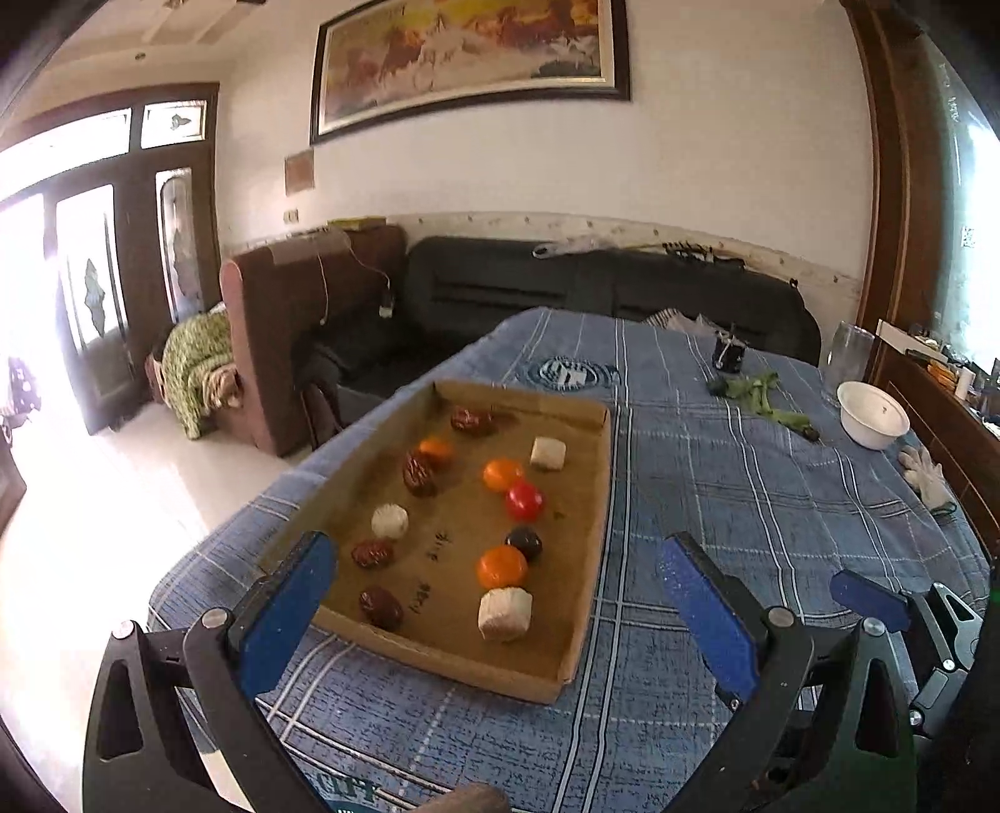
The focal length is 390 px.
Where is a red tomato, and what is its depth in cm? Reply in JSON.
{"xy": [525, 501], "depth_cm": 28.7}
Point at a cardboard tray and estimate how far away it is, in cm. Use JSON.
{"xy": [453, 526], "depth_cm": 28.9}
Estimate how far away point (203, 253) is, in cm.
229.5
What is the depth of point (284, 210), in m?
2.093
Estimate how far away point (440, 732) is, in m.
0.142
